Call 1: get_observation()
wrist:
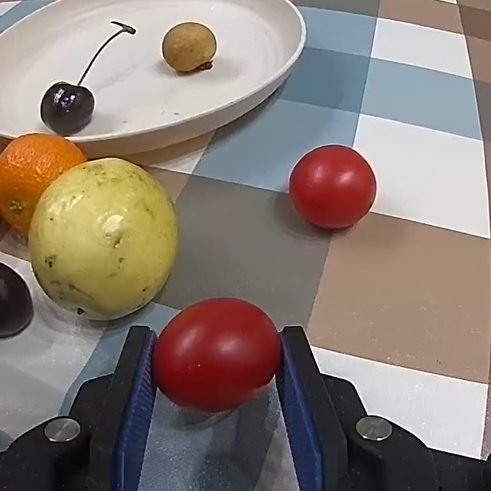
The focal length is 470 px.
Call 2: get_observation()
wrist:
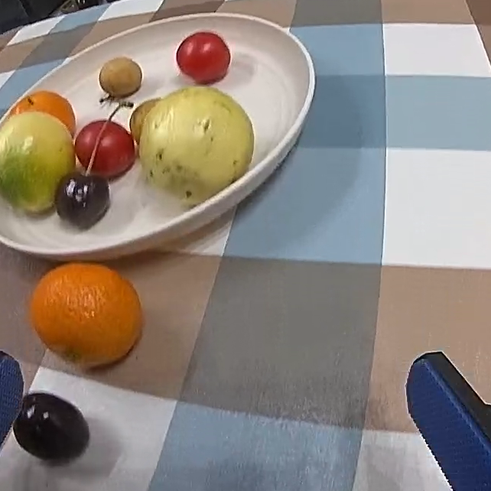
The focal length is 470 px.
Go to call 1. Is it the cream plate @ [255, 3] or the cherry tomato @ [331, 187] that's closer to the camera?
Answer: The cherry tomato
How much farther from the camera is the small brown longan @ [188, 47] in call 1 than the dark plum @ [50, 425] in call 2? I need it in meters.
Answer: 0.11 m
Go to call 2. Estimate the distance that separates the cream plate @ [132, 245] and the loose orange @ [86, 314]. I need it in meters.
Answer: Roughly 0.04 m
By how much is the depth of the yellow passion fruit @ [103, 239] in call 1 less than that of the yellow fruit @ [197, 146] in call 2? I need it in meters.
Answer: 0.06 m
